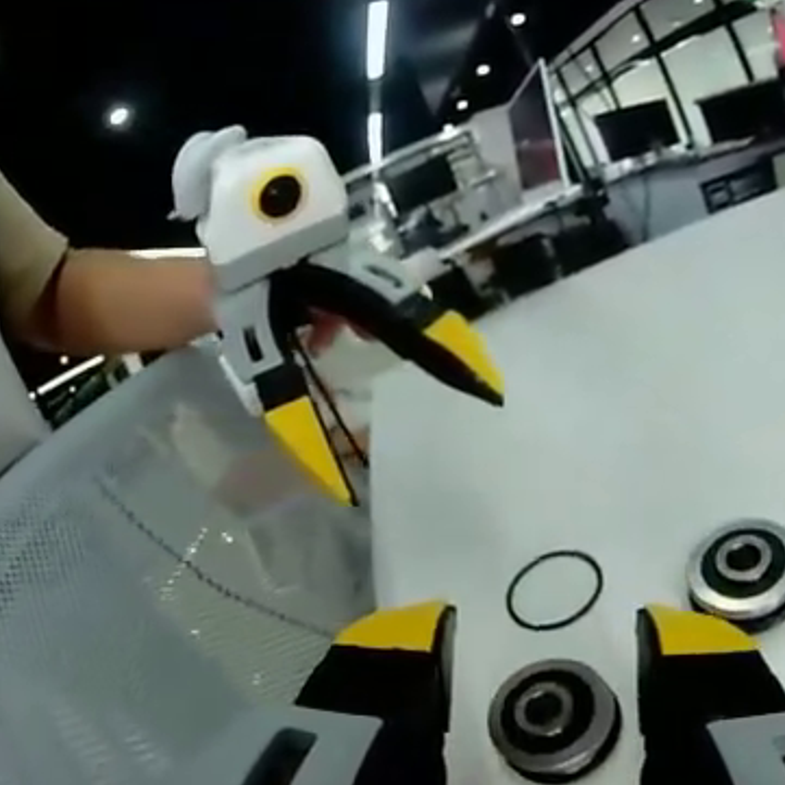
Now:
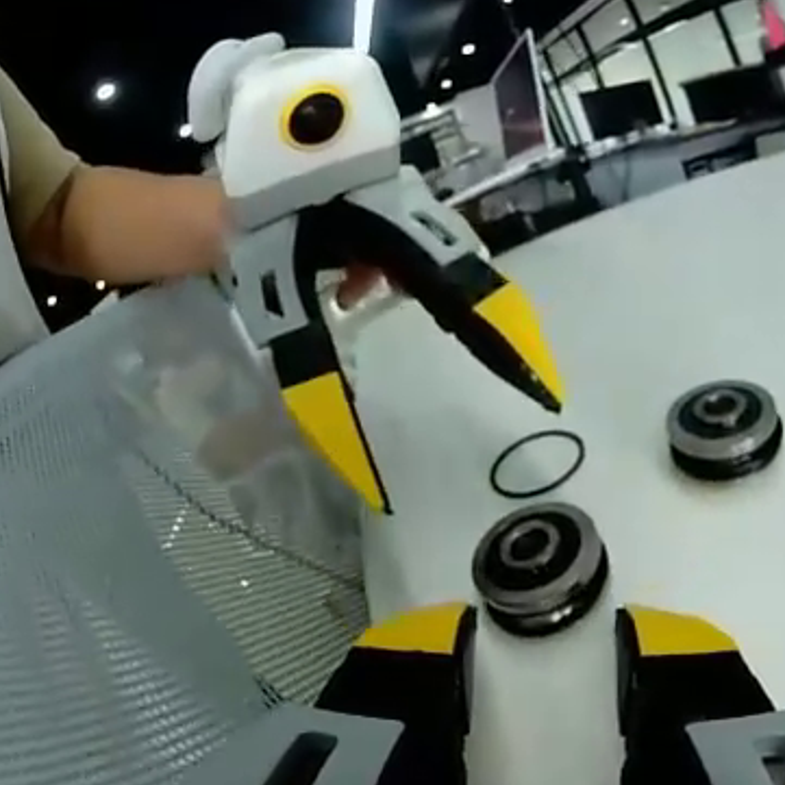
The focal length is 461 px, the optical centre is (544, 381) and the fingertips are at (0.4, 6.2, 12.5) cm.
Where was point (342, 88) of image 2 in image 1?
[299, 169]
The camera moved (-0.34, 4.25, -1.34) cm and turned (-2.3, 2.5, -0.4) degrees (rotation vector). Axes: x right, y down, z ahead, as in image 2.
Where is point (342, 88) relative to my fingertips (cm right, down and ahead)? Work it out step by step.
In image 1: (299, 169)
Lens distortion: too large to triangulate
Depth by eye ~ 13.8 cm
Right of the camera ~ -7.8 cm
Down from the camera ~ -11.3 cm
From the fingertips = (right, down, depth) - fingertips = (-7.8, -11.3, 13.8) - (0.4, 6.2, 12.5) = (-8.2, -17.5, 1.3) cm
Between the fingers? no
